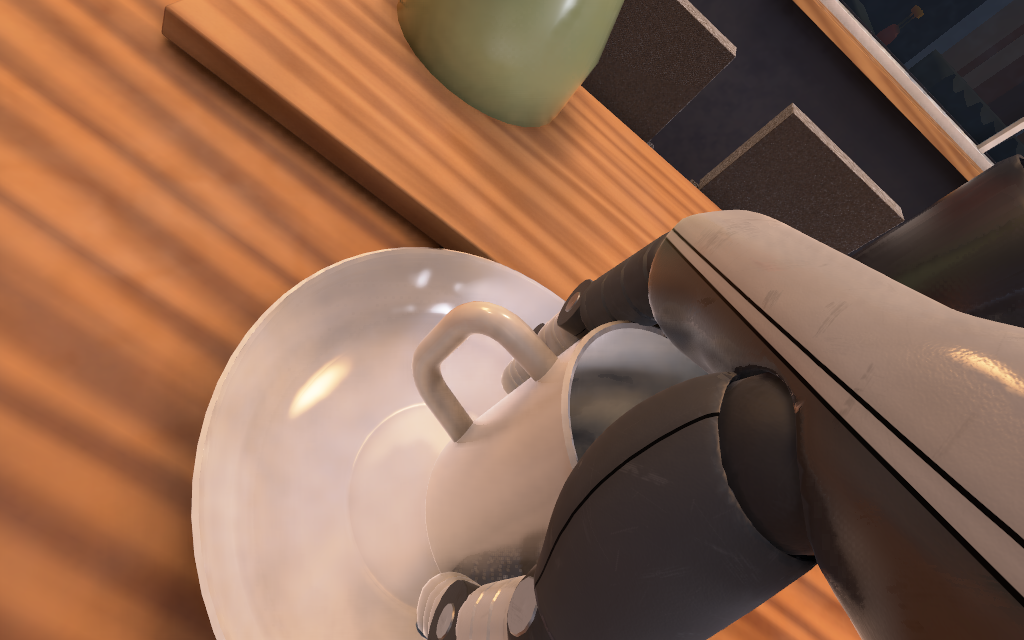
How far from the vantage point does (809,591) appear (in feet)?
1.37

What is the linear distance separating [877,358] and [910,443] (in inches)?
0.57

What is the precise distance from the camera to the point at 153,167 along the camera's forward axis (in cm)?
29.5

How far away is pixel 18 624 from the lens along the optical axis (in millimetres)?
190

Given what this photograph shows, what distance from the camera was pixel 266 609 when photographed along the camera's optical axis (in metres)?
0.21

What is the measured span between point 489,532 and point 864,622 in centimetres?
12.3

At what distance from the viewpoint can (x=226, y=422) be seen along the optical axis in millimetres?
211

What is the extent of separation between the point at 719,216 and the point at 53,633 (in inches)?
9.87

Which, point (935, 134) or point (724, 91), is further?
point (724, 91)

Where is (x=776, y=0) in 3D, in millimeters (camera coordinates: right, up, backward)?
(926, 1118, -2015)

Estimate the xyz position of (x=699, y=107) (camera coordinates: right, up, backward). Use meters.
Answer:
(0.760, 0.862, -2.335)

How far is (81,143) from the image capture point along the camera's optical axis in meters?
0.28

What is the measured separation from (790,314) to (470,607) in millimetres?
114

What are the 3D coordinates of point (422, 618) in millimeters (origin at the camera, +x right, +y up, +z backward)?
(-30, -99, -190)

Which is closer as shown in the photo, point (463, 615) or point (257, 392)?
point (463, 615)

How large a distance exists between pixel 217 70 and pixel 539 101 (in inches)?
8.79

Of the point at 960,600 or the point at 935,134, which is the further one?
the point at 935,134

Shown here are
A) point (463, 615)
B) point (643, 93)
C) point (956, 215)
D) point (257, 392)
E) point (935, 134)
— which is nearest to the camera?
point (463, 615)

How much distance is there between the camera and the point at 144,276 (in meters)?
0.27

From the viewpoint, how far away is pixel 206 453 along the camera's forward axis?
19.4cm

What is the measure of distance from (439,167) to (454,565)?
0.26 metres

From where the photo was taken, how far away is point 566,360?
17.4 cm

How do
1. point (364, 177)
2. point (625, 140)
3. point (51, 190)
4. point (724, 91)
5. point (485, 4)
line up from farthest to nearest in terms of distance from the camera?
point (724, 91), point (625, 140), point (485, 4), point (364, 177), point (51, 190)
